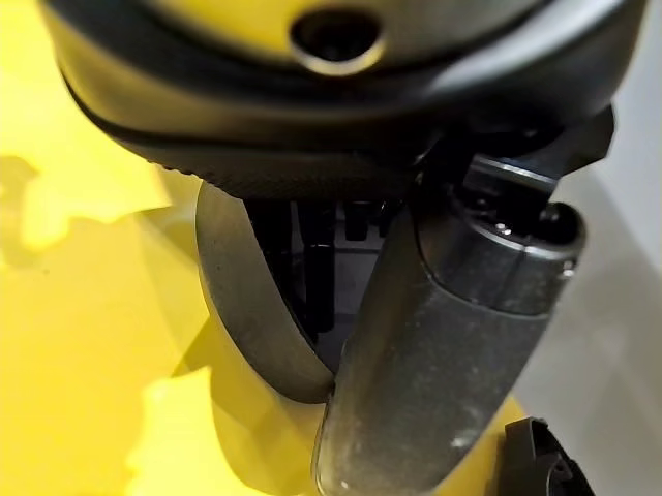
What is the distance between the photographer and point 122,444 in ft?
0.30

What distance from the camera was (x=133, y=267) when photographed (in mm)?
113

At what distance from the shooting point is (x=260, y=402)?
122mm

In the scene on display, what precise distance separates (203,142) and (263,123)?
0.48 inches

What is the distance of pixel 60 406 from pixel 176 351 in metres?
0.03

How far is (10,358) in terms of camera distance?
83mm

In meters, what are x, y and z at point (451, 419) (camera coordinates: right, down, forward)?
(0.022, 0.033, 0.066)

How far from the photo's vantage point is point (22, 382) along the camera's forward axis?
82 millimetres

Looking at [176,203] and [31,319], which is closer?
[31,319]

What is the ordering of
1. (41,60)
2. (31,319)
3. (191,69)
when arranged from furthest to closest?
1. (41,60)
2. (31,319)
3. (191,69)

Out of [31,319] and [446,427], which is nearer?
[446,427]

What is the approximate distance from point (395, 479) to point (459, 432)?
0.03 metres

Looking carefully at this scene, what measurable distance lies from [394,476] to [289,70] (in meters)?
0.09

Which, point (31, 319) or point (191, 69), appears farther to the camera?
point (31, 319)

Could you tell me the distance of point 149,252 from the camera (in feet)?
0.39

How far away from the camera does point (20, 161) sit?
4.07 inches

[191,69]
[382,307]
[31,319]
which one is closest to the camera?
[191,69]

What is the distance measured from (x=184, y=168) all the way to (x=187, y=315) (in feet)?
0.24

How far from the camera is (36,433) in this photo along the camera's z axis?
0.08 meters

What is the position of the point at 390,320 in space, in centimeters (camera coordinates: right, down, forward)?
(0.9, 1.2, 6.2)

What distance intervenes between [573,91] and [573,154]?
10 millimetres

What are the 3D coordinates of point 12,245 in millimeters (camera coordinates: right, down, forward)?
(-101, -5, 94)

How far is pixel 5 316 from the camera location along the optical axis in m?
0.09
